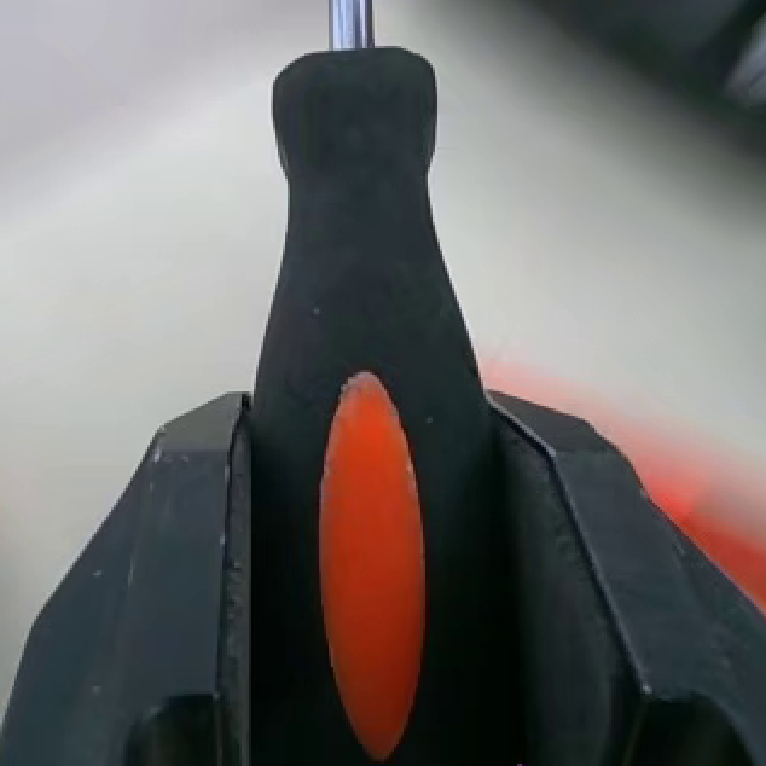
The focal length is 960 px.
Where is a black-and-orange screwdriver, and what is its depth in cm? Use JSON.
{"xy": [346, 525], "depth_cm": 7.6}
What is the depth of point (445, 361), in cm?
8.2
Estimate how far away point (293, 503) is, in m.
0.078
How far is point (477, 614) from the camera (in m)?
0.076
